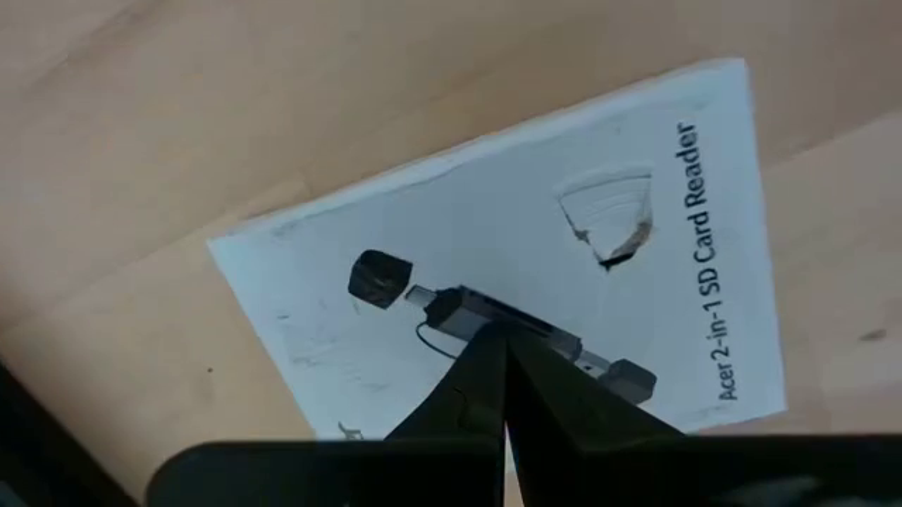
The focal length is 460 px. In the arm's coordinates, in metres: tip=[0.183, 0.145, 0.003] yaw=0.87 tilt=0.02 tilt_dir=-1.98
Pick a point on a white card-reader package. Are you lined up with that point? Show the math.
White card-reader package: pixel (522, 241)
Spot straight below the gripper: (493, 313)
Error right in the image ≈ 0.004 m
Error up in the image ≈ 0.024 m
Image right, in the arm's axes = (cos(yaw), sin(yaw)) = (cos(0.87), sin(0.87)) = (0.645, 0.764)
Image up, in the arm's axes = (-sin(yaw), cos(yaw)) = (-0.764, 0.645)
Move = error right × image right + error up × image up = 0.004 × (0.645, 0.764) + 0.024 × (-0.764, 0.645) = (-0.016, 0.019) m
Target = tip + move = (0.183, 0.145) + (-0.016, 0.019) = (0.167, 0.164) m
Length of the move = √((-0.016)² + 0.019²) = 0.025 m
Lined up (within 0.02 m)? 0.025 ≥ 0.02, so no
